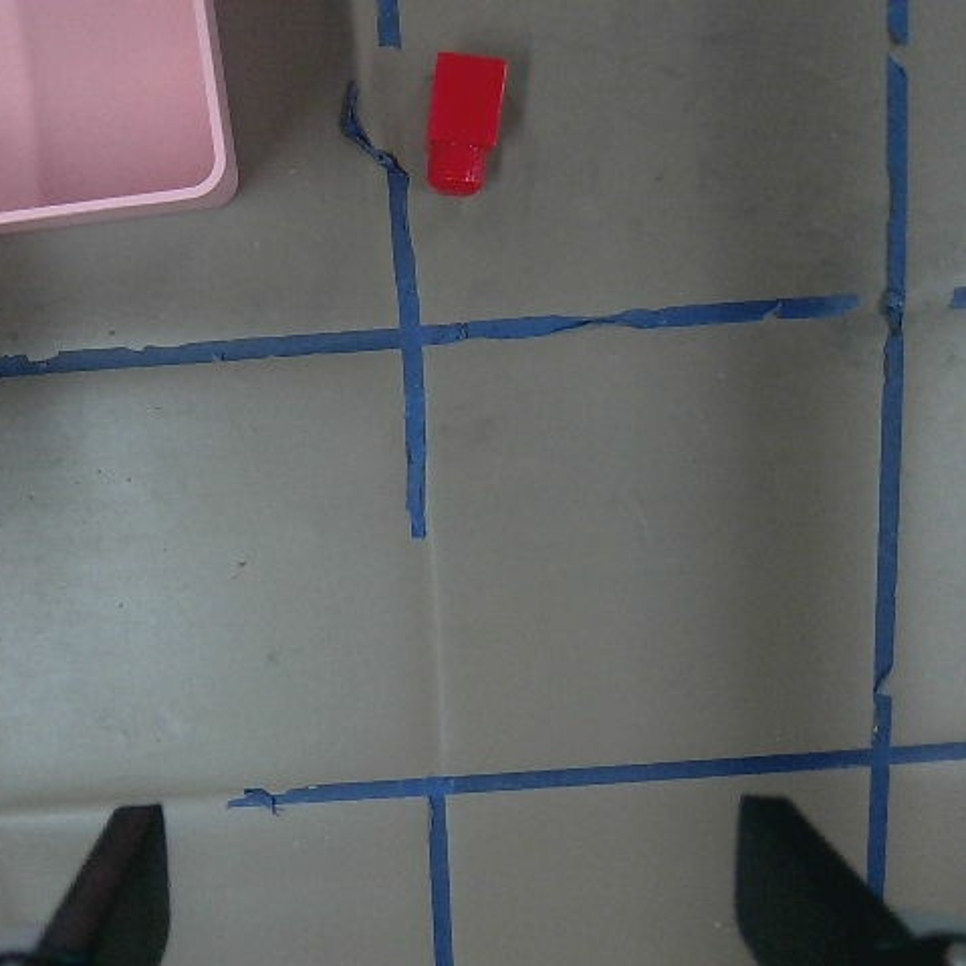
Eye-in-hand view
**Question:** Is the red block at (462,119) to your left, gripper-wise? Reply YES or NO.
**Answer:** NO

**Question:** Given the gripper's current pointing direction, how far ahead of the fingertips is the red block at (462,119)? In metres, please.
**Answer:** 0.277 metres

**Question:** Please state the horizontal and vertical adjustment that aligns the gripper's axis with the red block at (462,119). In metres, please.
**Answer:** right by 0.025 metres, up by 0.189 metres

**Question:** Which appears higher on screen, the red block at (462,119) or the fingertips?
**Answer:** the red block at (462,119)

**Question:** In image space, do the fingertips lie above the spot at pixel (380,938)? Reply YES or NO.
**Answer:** YES

